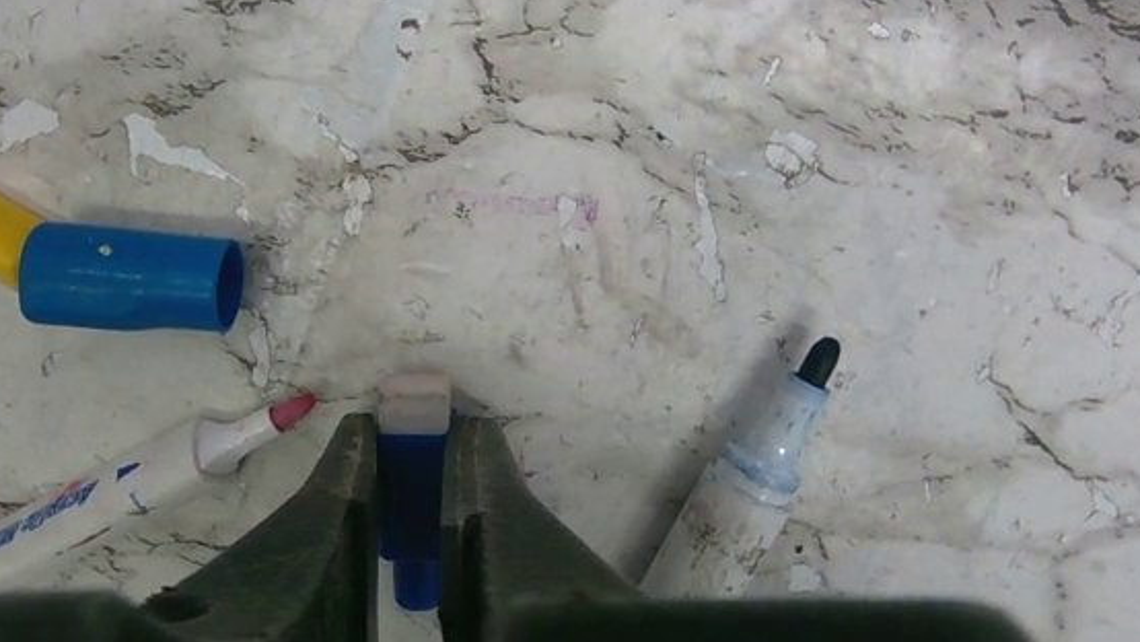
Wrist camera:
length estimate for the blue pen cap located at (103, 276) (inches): 1.3
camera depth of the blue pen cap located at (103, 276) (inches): 5.2
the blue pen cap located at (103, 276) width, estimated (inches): 0.6
